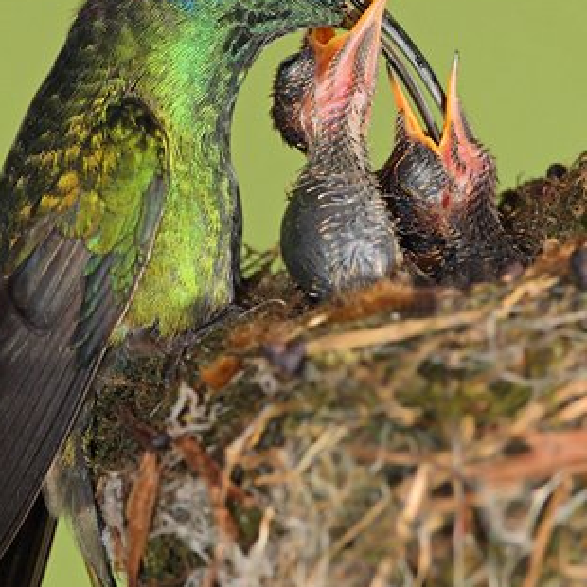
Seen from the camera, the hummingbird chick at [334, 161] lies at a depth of 28.7 cm.
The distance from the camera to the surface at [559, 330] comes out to 23.1 cm.
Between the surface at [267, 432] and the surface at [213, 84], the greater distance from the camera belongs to the surface at [213, 84].
